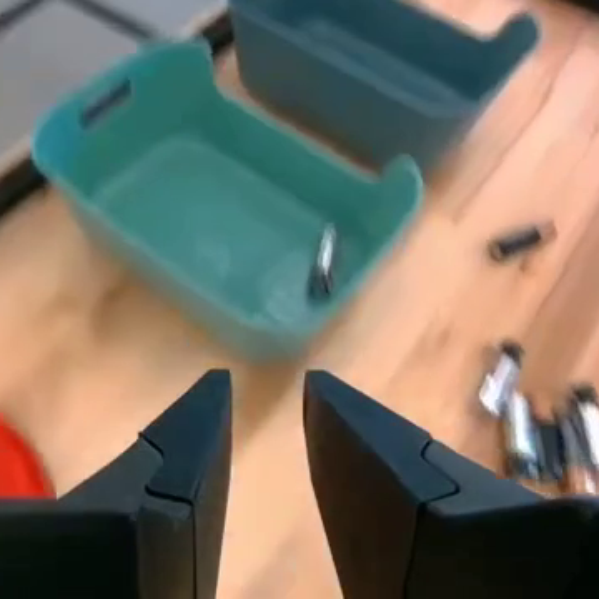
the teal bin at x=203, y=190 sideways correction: left 0.024 metres
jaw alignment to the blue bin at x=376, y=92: right 0.088 metres, up 0.066 metres
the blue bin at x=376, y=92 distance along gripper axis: 0.270 metres
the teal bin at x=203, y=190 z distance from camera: 0.390 metres
